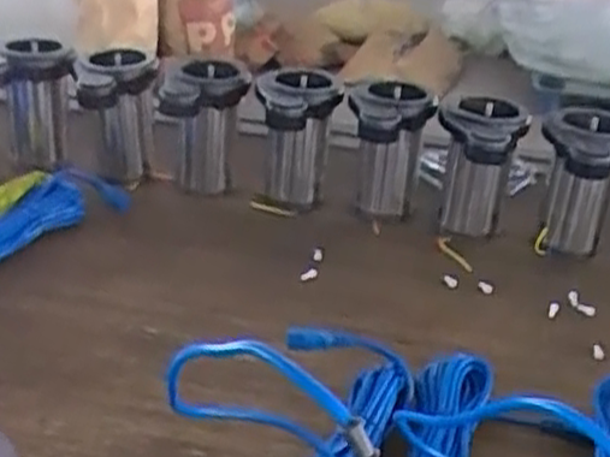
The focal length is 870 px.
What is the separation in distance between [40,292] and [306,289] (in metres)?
0.336

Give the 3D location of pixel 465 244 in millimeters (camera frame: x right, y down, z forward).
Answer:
(233, 24, 1256)

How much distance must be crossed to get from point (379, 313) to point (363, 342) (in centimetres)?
21.2

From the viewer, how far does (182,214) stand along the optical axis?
1.245m

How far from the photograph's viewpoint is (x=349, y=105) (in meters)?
1.301

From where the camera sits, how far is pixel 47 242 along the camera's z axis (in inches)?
47.94

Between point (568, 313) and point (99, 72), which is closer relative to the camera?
point (568, 313)

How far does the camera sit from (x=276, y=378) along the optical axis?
36.53 inches

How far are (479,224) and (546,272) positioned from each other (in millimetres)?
198

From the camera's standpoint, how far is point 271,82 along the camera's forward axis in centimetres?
128.1

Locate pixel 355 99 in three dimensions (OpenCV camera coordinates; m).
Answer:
(0.074, -0.191, 1.274)

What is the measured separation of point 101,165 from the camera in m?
1.370

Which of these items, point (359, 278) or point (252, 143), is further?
point (252, 143)

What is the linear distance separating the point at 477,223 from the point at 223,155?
0.396m

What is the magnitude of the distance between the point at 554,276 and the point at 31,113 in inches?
33.96

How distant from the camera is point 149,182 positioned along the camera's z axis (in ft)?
4.566

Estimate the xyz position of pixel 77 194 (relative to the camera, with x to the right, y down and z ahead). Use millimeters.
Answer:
(-343, -52, 1310)

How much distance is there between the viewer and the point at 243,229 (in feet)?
4.035

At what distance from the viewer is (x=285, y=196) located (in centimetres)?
132.7

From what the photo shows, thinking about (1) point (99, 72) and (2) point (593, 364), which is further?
(1) point (99, 72)

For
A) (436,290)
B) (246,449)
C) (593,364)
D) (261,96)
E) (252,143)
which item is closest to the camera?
(246,449)

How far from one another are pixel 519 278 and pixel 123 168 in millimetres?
630

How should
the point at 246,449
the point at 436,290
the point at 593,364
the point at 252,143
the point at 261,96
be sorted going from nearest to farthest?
the point at 246,449 → the point at 593,364 → the point at 436,290 → the point at 261,96 → the point at 252,143
